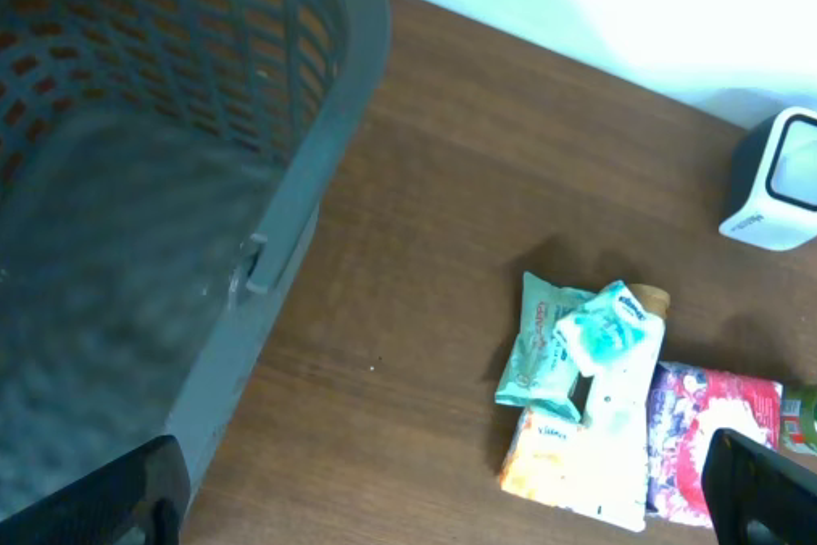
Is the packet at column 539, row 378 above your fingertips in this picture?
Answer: Yes.
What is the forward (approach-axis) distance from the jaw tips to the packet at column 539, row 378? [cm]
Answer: Roughly 30 cm ahead of the tips.
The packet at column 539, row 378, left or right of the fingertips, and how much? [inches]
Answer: From here, 3 in right.
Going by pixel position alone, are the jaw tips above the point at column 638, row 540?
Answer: Yes.
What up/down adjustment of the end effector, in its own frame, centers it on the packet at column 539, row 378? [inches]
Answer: Go 8 in down.
